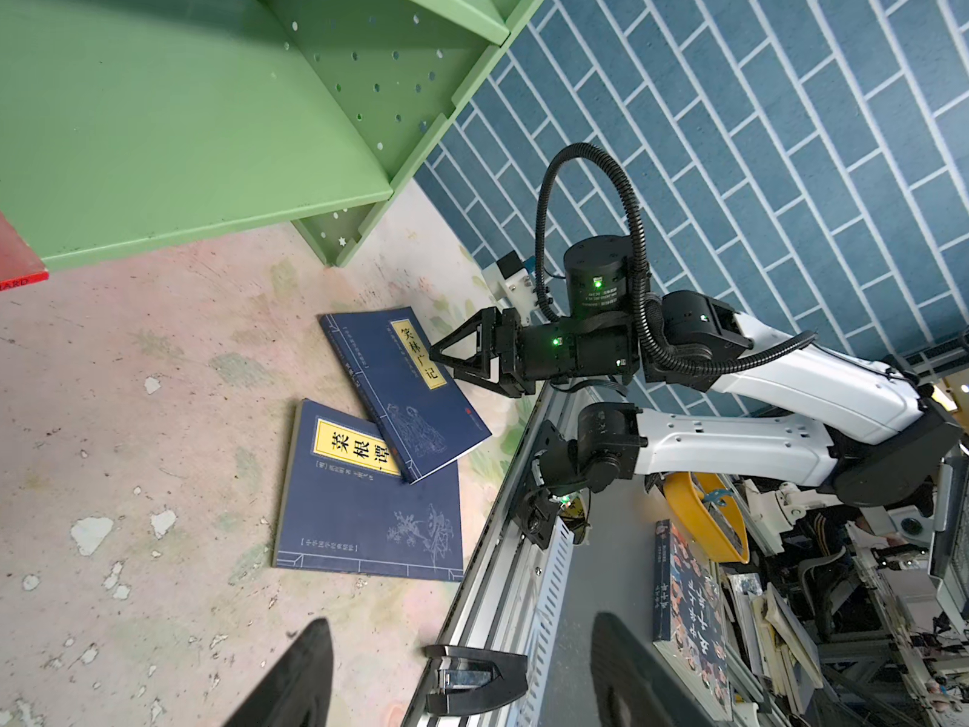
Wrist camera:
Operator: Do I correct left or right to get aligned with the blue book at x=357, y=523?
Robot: left
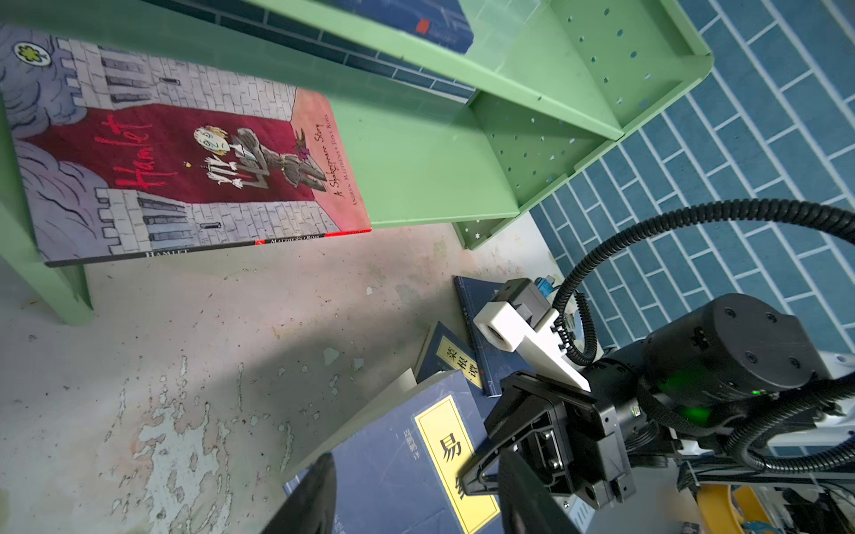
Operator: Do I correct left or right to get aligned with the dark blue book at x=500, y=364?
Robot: right
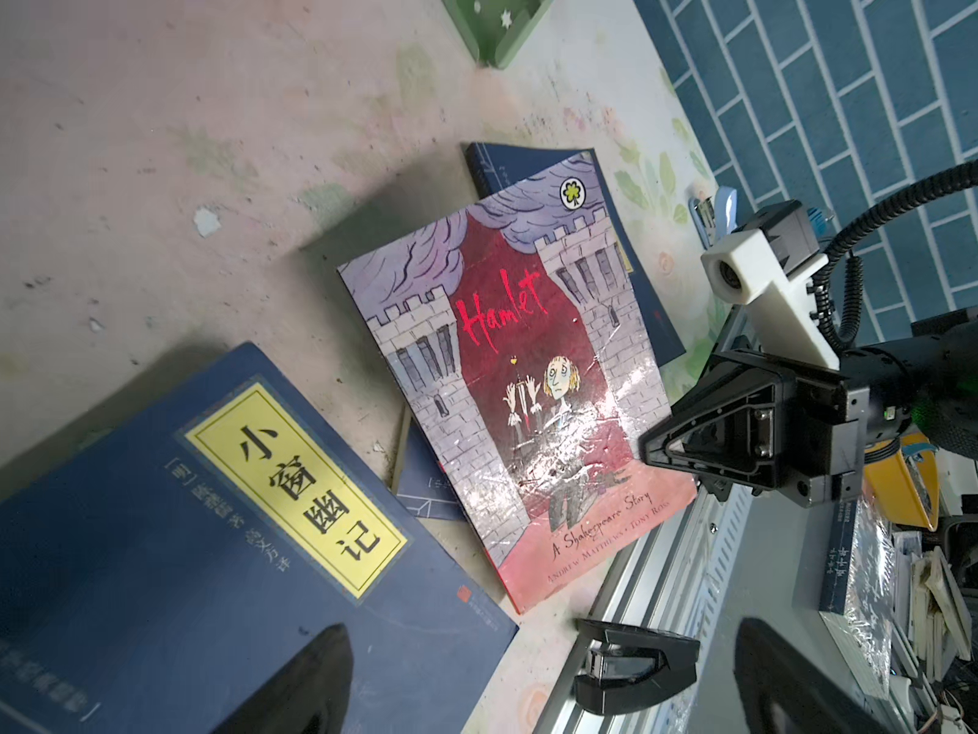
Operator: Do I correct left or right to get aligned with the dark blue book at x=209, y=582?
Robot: left
